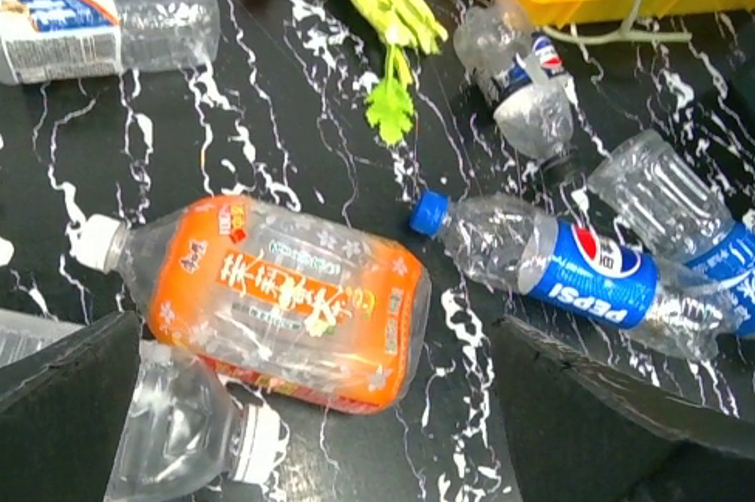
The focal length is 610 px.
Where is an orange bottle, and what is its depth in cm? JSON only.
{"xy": [302, 305], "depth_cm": 32.9}
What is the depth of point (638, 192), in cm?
46.0
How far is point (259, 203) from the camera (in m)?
0.350
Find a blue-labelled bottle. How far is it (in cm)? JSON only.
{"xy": [505, 243], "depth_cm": 41.1}
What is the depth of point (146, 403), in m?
0.291
